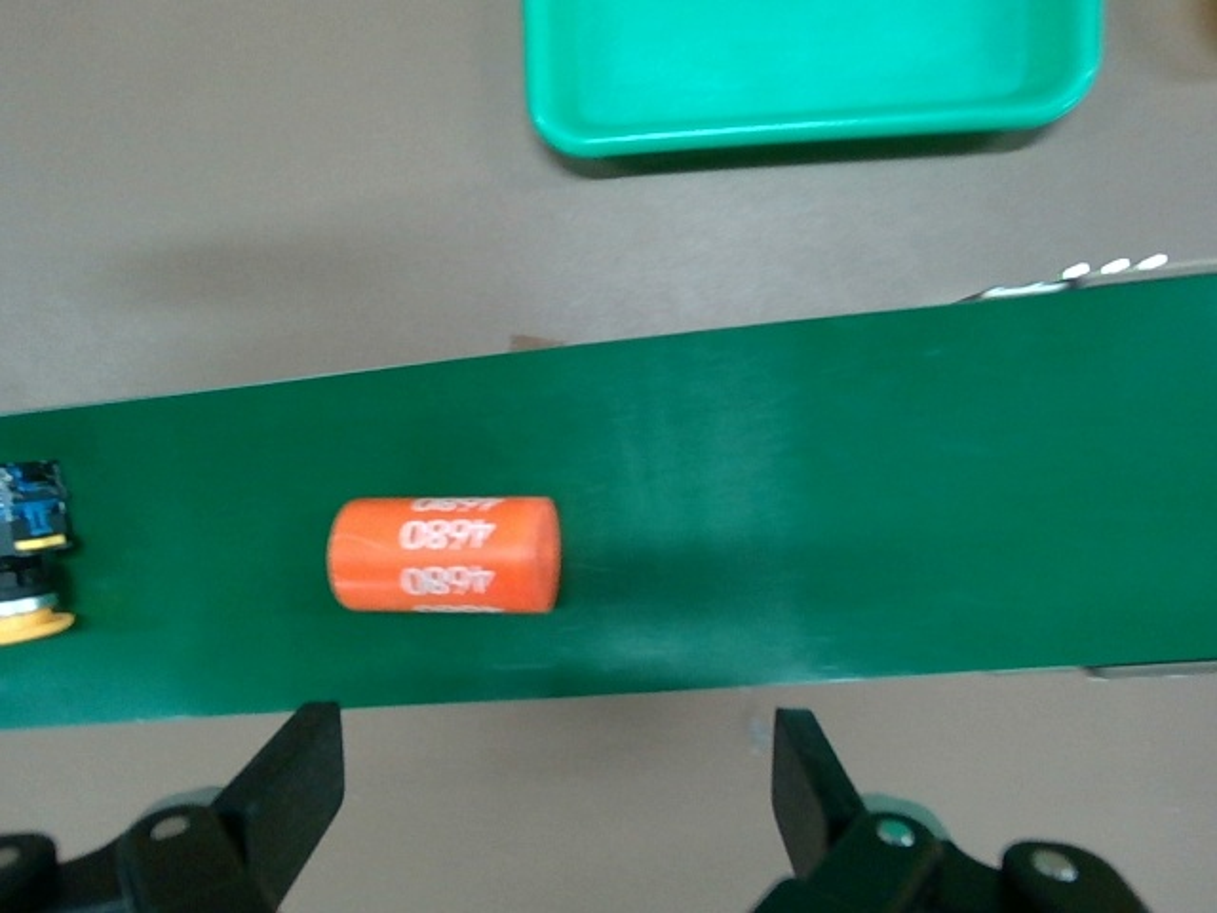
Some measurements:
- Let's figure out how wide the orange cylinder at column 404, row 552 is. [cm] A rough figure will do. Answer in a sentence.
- For the orange cylinder at column 404, row 552, the width is 4 cm.
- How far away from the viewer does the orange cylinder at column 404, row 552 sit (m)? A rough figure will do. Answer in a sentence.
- In camera coordinates, the orange cylinder at column 404, row 552 has a depth of 0.28 m.
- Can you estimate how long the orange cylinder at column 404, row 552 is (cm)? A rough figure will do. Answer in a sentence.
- Measured end to end, the orange cylinder at column 404, row 552 is approximately 9 cm.
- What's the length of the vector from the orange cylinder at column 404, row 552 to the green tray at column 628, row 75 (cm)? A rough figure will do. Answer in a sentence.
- From the orange cylinder at column 404, row 552 to the green tray at column 628, row 75 it is 25 cm.
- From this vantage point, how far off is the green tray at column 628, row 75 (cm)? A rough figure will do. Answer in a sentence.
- The z-distance from the camera to the green tray at column 628, row 75 is 36 cm.
